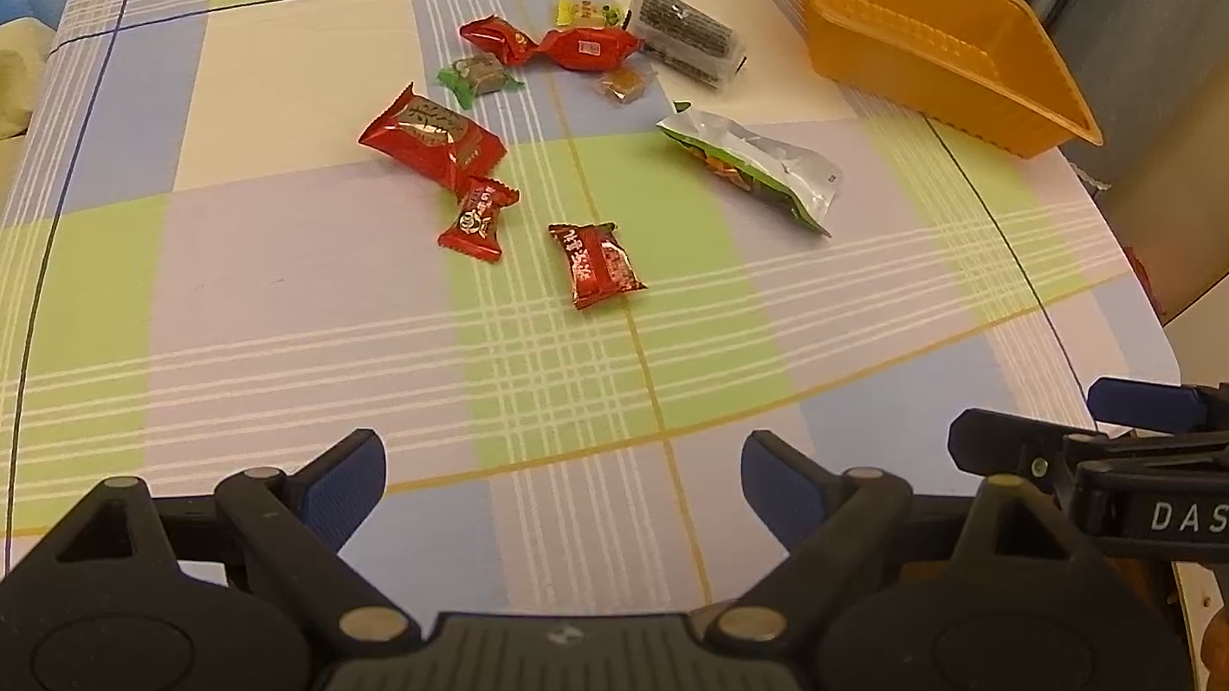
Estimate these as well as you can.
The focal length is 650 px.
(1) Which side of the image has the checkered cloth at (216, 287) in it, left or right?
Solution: Left.
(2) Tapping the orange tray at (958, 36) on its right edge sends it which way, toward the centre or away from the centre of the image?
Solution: Toward the centre.
